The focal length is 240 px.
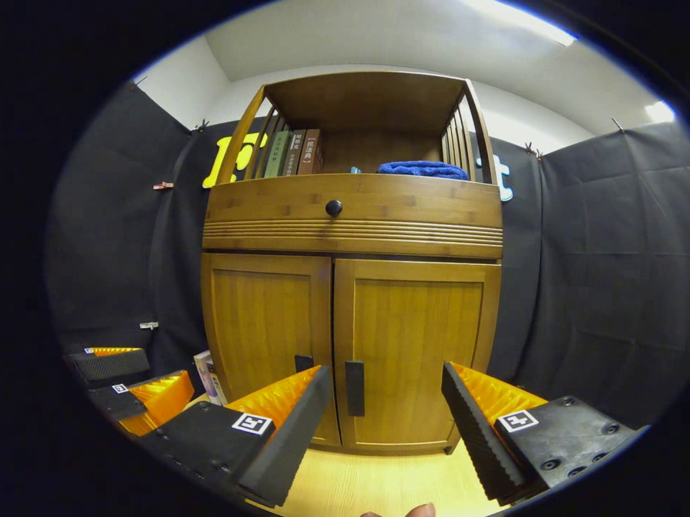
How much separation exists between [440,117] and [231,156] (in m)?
0.610

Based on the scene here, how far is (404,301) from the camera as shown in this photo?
0.322 metres

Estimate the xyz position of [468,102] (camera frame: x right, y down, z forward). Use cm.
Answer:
(26.7, -42.9, 36.5)

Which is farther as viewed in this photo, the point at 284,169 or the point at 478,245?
the point at 284,169

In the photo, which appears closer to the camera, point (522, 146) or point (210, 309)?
point (210, 309)

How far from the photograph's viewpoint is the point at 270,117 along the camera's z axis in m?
0.546

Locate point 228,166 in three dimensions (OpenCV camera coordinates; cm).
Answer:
(-25.5, -21.7, 41.1)

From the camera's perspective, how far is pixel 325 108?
22.55 inches

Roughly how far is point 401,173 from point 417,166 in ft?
0.138

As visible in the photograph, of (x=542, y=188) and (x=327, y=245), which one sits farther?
(x=542, y=188)

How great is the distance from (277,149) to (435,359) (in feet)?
2.297

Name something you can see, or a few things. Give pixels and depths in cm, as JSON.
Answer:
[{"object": "cabinet", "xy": [353, 230], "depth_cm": 33.3}, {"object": "top shelf", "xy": [367, 100], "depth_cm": 52.9}]

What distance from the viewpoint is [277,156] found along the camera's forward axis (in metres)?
0.581

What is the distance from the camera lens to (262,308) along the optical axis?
35.7cm

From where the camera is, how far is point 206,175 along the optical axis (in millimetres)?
795

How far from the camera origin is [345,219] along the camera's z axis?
1.106ft

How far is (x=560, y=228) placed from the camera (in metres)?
0.604

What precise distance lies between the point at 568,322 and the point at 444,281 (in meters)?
0.706
